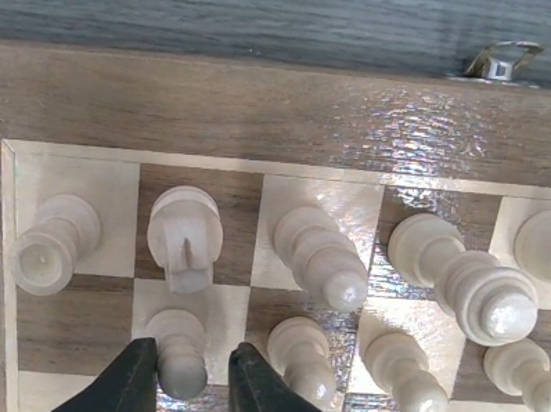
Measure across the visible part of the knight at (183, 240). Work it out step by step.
Actual span ≈ 1.6 cm
Opposite edges: (148, 240), (222, 240)
Span in the image = 222 - 148 = 74 px
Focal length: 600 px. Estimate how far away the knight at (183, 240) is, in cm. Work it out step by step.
Depth = focal length · actual span / span in the image = 600 · 1.6 / 74 = 13.0 cm
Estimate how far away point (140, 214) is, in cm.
15.1
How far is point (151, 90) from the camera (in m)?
0.141
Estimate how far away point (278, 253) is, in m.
0.151
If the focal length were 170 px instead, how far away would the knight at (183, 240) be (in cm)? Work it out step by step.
Depth = focal length · actual span / span in the image = 170 · 1.6 / 74 = 3.7 cm
